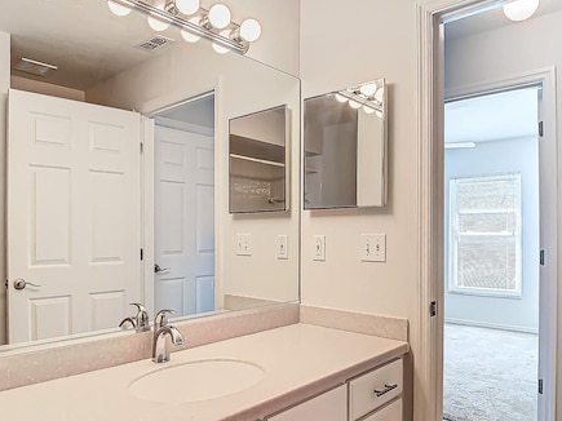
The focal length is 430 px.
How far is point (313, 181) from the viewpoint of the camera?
1.97 m

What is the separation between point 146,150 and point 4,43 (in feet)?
1.69

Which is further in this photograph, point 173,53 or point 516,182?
point 516,182

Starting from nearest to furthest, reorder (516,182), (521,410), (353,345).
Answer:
(353,345) < (521,410) < (516,182)

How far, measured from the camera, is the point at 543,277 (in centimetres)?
236

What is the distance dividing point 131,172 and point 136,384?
723mm

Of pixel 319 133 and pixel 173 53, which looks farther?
pixel 319 133

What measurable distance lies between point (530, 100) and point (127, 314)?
392cm

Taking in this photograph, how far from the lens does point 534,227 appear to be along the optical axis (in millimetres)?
5239

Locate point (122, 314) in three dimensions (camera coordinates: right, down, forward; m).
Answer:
(-0.54, 0.35, 1.44)

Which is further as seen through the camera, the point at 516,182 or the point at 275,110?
the point at 516,182

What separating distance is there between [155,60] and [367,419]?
1462 mm

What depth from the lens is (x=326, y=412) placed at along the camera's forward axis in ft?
4.03

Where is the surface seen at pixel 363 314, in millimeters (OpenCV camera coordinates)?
(341, 432, 1767)

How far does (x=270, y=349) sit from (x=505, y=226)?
4873mm

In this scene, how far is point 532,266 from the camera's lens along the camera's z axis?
5.27 m

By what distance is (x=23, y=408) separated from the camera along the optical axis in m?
0.97

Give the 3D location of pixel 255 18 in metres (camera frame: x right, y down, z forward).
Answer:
(-0.11, -0.82, 1.94)

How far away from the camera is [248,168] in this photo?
1.94 metres

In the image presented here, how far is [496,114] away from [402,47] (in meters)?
3.15

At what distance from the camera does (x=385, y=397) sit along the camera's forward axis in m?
1.50

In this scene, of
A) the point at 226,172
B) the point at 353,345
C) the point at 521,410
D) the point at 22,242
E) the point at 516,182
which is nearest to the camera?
the point at 22,242

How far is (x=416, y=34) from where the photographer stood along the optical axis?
5.58 ft
